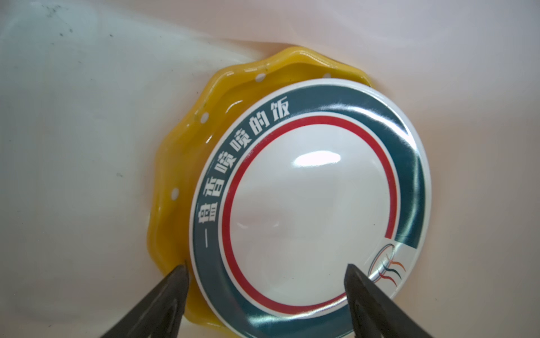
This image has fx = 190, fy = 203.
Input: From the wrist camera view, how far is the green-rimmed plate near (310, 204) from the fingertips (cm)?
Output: Approximately 5.5 cm.
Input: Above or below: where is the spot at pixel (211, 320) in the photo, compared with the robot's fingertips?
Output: Below.
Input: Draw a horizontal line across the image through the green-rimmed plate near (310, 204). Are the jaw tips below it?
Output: Yes.
